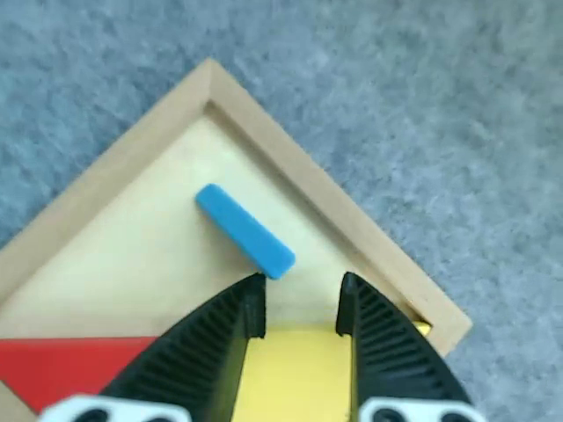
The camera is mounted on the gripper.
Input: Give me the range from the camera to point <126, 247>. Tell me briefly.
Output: 12.5 cm from the camera.
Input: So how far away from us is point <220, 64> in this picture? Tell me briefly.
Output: About 13.5 cm.
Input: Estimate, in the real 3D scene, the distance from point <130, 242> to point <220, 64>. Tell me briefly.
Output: Roughly 6.6 cm.
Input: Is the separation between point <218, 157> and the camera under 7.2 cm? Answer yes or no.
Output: No.
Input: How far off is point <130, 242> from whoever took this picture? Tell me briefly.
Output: Close to 12.6 cm.
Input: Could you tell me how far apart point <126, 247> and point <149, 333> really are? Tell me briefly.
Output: approx 2.8 cm
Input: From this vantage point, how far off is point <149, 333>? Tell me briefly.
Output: Around 12.4 cm.
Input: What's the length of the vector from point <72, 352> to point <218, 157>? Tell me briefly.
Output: Estimated: 7.3 cm.
